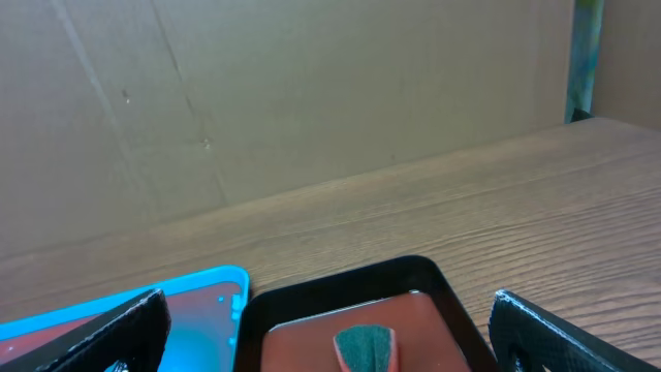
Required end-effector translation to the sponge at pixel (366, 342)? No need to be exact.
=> 1 inch to the right / 6 inches down / 5 inches forward
